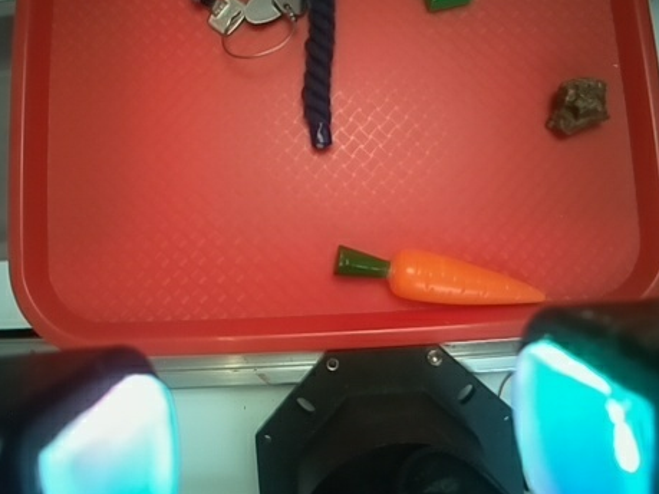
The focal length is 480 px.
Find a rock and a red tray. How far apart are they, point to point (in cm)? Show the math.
Rock: pixel (577, 106), depth ≈ 29.5 cm
Red tray: pixel (345, 305), depth ≈ 29.1 cm
Offset in the image plane ≈ 19.2 cm
Depth offset = 29.5 - 29.1 = 0.4 cm
Straight-line distance = √(offset in the image plane² + depth offset²) = √(19.2² + 0.4²) = 19.2 cm
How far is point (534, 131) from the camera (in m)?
0.304
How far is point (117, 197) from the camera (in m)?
0.295
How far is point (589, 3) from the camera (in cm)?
31.4
